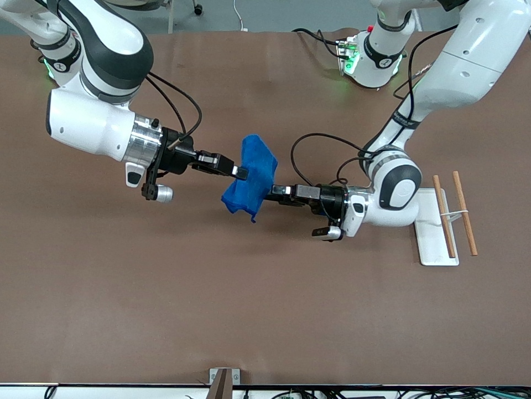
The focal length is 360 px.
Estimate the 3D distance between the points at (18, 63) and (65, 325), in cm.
97.6
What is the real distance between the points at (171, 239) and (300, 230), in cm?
39.6
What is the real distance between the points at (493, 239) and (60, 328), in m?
1.30
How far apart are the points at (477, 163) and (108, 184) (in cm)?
120.2
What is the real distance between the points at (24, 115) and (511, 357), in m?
1.67
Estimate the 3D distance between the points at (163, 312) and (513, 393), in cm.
94.3
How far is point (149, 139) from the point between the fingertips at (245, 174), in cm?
21.2
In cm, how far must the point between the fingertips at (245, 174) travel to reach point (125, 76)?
29.5
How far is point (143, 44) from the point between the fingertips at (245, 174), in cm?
30.2
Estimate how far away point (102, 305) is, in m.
1.04
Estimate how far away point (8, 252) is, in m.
1.10
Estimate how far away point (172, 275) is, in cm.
106.7
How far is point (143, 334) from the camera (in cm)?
101.2
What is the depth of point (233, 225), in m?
1.11
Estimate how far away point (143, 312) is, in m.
1.03
